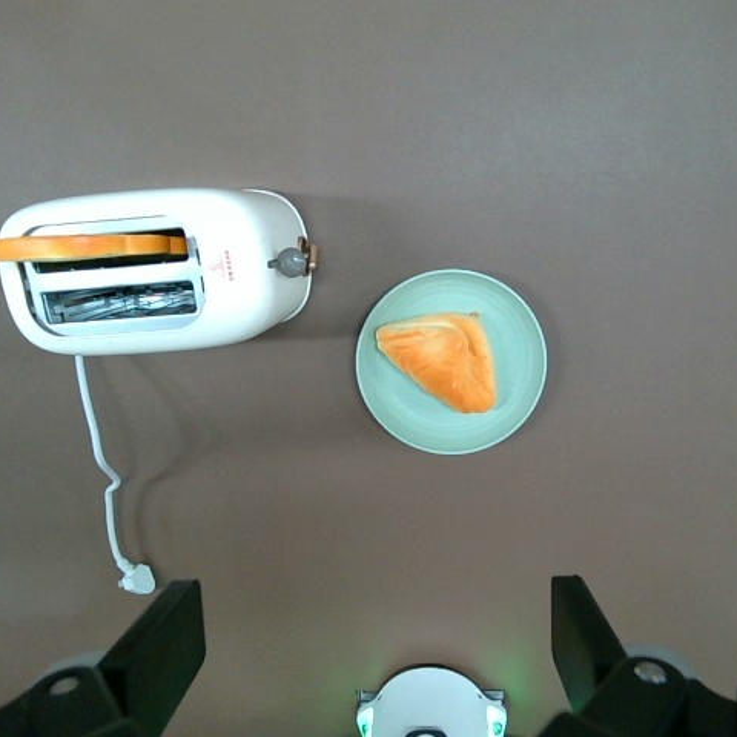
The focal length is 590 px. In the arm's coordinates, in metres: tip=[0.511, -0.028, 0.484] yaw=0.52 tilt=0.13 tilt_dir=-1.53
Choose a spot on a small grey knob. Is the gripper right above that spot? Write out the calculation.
Small grey knob: pixel (292, 261)
Where the gripper would land: (438, 309)
Error right in the picture ≈ -0.114 m
Error up in the picture ≈ 0.061 m
Picture right, in the arm's axes = (cos(yaw), sin(yaw)) = (cos(0.52), sin(0.52)) = (0.868, 0.497)
Picture up, in the arm's axes = (-sin(yaw), cos(yaw)) = (-0.497, 0.868)
Move = error right × picture right + error up × picture up = -0.114 × (0.868, 0.497) + 0.061 × (-0.497, 0.868) = (-0.129, -0.004) m
Goal = tip + move = (0.511, -0.028) + (-0.129, -0.004) = (0.382, -0.032) m
Length of the move = √((-0.129)² + (-0.004)²) = 0.129 m
Lined up (within 0.02 m)? 0.129 ≥ 0.02, so no
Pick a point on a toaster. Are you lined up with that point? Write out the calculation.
Toaster: pixel (152, 267)
Where the gripper would land: (438, 309)
Error right in the picture ≈ -0.224 m
Error up in the picture ≈ 0.060 m
Picture right, in the arm's axes = (cos(yaw), sin(yaw)) = (cos(0.52), sin(0.52)) = (0.868, 0.497)
Picture up, in the arm's axes = (-sin(yaw), cos(yaw)) = (-0.497, 0.868)
Move = error right × picture right + error up × picture up = -0.224 × (0.868, 0.497) + 0.060 × (-0.497, 0.868) = (-0.224, -0.059) m
Goal = tip + move = (0.511, -0.028) + (-0.224, -0.059) = (0.287, -0.087) m
Length of the move = √((-0.224)² + (-0.059)²) = 0.232 m
Lined up (within 0.02 m)? 0.232 ≥ 0.02, so no
